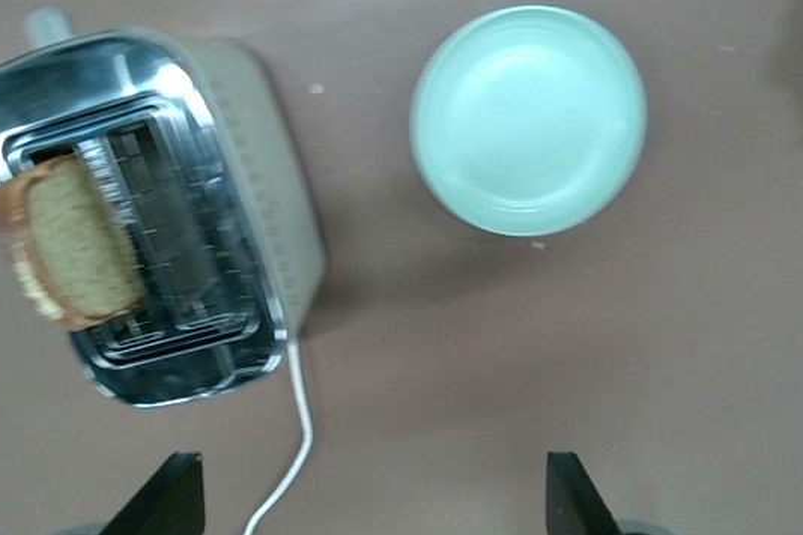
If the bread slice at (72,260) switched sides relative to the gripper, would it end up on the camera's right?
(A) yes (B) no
A
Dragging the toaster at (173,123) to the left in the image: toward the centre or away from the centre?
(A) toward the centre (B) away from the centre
B
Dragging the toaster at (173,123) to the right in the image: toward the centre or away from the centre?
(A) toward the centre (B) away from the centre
A
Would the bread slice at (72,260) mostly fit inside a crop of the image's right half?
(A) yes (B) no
B
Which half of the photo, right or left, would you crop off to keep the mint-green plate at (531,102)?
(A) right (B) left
B
